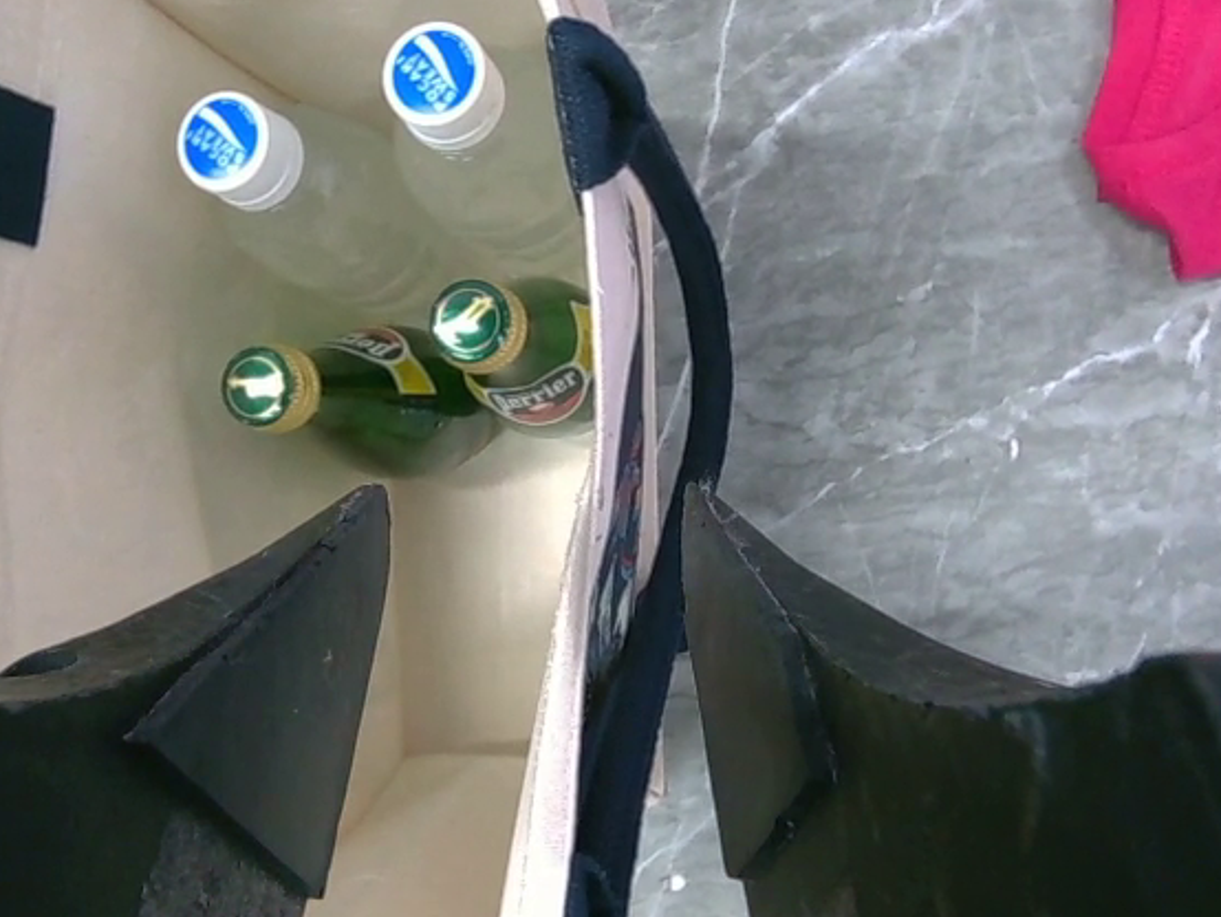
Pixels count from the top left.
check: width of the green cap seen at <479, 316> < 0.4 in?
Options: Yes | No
No
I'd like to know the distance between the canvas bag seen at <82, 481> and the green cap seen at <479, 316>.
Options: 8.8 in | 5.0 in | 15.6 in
5.0 in
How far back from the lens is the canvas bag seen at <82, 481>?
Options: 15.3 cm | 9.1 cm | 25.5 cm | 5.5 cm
25.5 cm
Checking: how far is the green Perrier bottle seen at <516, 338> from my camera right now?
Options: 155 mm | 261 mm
261 mm
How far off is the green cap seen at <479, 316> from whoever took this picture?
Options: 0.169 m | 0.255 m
0.255 m
